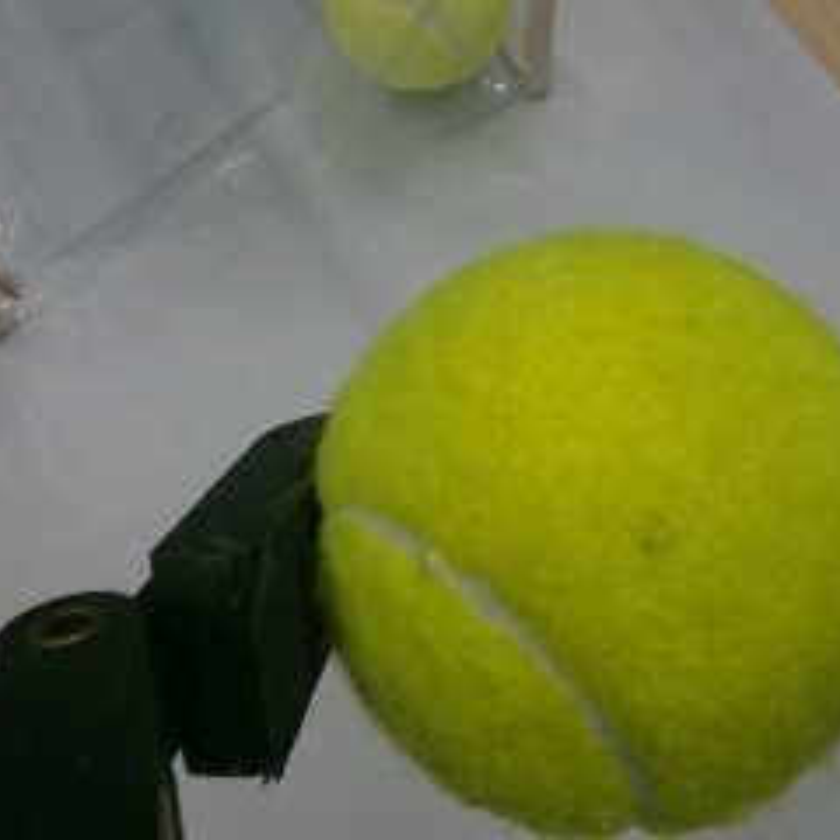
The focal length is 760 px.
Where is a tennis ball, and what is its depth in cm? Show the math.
Position in the image: (421, 43)
Opposite edges: (337, 45), (495, 45)
Span in the image = 495 - 337 = 158 px
Actual span ≈ 5.5 cm
Distance = focal length × actual span / span in the image = 760 × 5.5 / 158 = 26.5 cm
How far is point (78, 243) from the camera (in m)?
0.273
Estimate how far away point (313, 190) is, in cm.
28.7
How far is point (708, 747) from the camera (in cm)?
6.5
